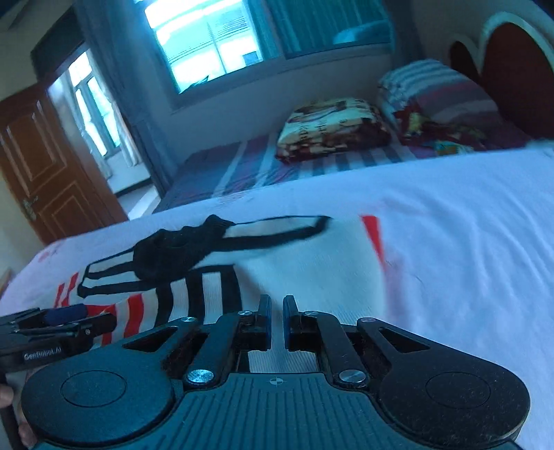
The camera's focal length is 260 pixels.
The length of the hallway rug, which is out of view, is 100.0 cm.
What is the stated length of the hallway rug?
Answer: The stated length of the hallway rug is 100.0 cm.
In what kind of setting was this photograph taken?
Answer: The photograph was taken in a room with a bed in it.
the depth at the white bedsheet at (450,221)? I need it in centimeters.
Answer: It's roughly 21 cm from the lens.
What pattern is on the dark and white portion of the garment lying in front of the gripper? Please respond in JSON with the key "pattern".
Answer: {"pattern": "stripes"}
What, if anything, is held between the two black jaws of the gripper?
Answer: Nothing is visibly held between the jaws of the gripper.
